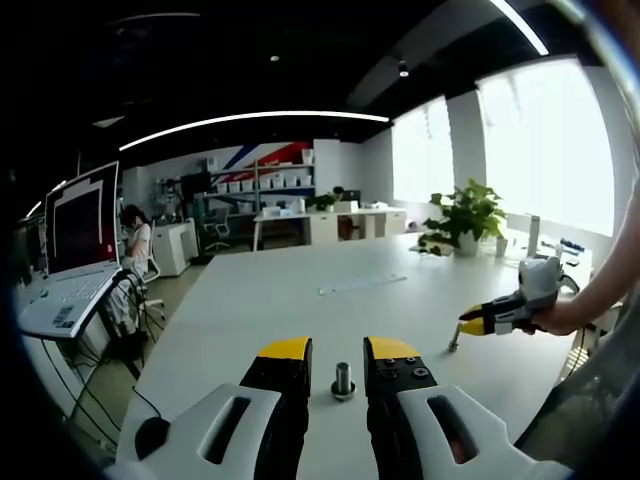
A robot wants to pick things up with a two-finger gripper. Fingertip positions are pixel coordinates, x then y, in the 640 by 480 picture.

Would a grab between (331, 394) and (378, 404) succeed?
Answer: No

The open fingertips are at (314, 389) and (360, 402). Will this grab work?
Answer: No

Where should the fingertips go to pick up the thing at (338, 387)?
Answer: [[328, 381], [358, 380]]

